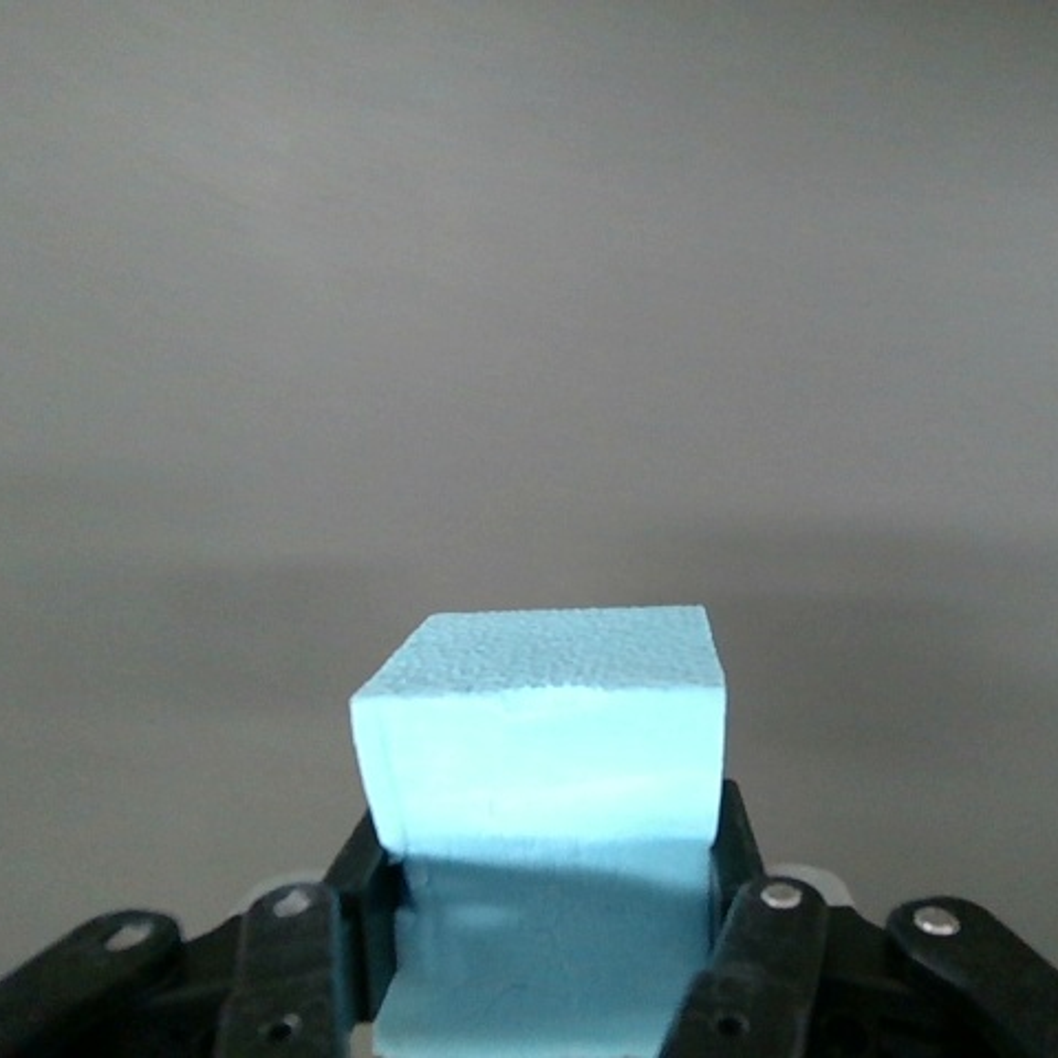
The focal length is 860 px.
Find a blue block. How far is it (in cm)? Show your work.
Pixel: (543, 748)
Endpoints: (380, 832), (713, 832)
Size in the image = 713 - 380 = 333 px
Real size: about 5.2 cm
Distance = focal length * real size / size in the image = 860 * 5.2 / 333 = 13.4 cm
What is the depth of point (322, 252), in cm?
35.1
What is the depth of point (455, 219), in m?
0.35
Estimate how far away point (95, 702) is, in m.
0.40
